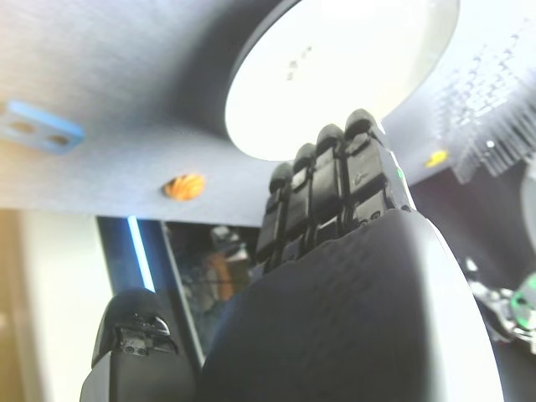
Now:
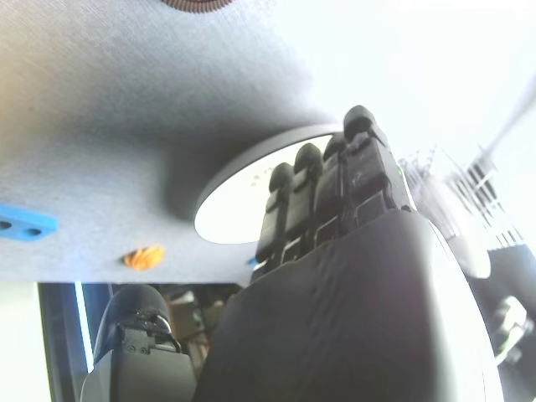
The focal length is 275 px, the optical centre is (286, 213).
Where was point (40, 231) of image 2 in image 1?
[67, 141]
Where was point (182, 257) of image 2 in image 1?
[224, 191]
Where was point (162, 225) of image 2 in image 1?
[196, 143]
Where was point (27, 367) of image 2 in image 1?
[98, 306]
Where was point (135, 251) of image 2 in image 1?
[174, 179]
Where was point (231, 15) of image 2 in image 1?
out of view
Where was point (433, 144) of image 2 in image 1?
[513, 22]
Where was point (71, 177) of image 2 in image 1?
[82, 61]
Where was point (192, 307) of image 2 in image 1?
[244, 263]
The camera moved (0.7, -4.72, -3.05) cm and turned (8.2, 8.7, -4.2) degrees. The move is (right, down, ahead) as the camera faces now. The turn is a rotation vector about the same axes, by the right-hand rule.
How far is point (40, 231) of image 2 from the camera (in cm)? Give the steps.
In image 1: (67, 141)
Lens distortion: small
Corrected for the turn = (67, 141) rotated by (-8.2, -8.7, 4.2) degrees = (4, 155)
Shift in y = 155 - 231 = -76 px
Pixels from centre = 155 - 213 = -58 px
Depth = (focal length * move down - pixels from centre * move ahead) / shift = (275 * (-4.72) - (-58) * (-3.05)) / (-76) = (-1298 - 176.9) / (-76) = -1474.9 / (-76) = 19.4 cm
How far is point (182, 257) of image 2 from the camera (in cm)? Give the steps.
In image 1: (224, 191)
Lens distortion: small
Corrected for the turn = (224, 191) rotated by (-8.2, -8.7, 4.2) degrees = (179, 224)
Shift in y = 224 - 257 = -33 px
Pixels from centre = 224 - 213 = 11 px
Depth = (focal length * move down - pixels from centre * move ahead) / shift = (275 * (-4.72) - 11 * (-3.05)) / (-33) = (-1298 - (-33.55)) / (-33) = -1264.45 / (-33) = 38.3 cm
